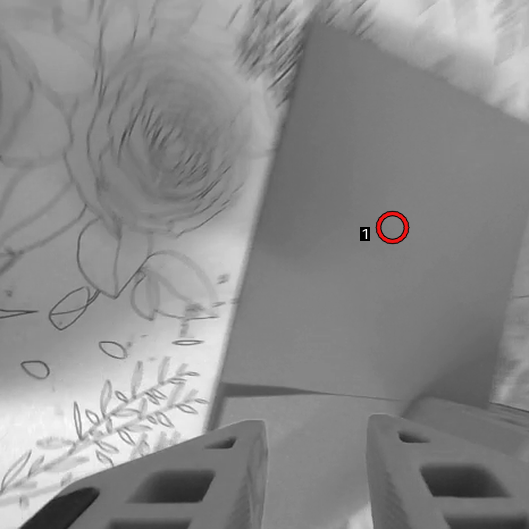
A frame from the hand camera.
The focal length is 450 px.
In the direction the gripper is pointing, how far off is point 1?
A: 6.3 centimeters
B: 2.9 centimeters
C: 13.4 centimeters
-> A
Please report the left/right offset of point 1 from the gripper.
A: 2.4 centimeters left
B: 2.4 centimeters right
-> B
